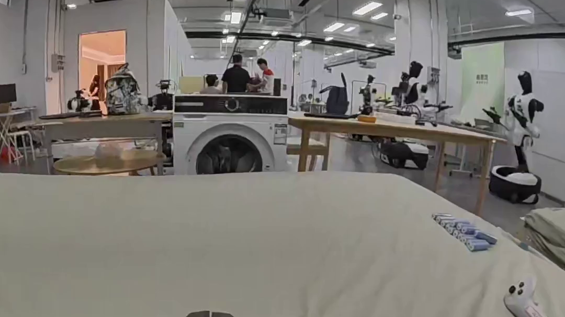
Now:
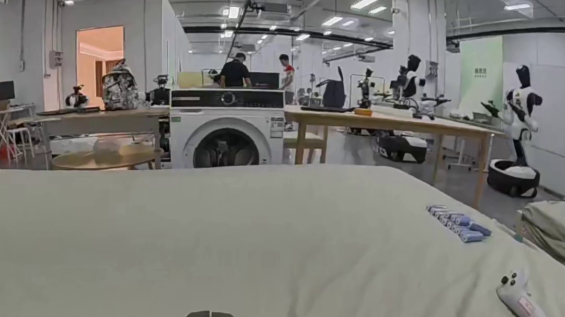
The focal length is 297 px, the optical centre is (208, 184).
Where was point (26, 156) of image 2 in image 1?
[27, 160]
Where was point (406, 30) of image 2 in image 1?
[408, 36]
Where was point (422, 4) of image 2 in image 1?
[424, 10]
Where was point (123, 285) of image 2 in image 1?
[129, 295]
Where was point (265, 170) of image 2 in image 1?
[269, 177]
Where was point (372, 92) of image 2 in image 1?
[374, 98]
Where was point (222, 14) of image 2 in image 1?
[224, 20]
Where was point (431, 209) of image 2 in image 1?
[437, 218]
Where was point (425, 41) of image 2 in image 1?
[426, 47]
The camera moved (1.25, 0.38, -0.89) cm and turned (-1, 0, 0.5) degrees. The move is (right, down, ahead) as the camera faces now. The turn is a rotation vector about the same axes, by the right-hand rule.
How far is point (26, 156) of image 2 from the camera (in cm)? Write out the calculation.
Match in image 1: (27, 160)
Lens distortion: too large to triangulate
Estimated depth ≈ 396.3 cm
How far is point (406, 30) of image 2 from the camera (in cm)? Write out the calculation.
Match in image 1: (408, 36)
Lens distortion: too large to triangulate
Estimated depth ≈ 491.4 cm
